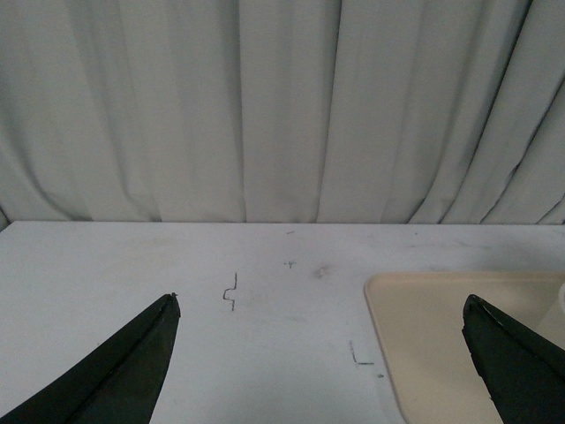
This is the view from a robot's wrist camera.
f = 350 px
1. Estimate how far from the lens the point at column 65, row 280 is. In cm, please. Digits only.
47.7
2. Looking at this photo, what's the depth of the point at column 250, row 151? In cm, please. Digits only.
50.8
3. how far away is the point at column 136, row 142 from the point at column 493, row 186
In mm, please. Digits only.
545
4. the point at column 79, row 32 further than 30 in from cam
no
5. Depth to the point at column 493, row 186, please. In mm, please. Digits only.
549
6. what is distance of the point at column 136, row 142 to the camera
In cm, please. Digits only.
50.5
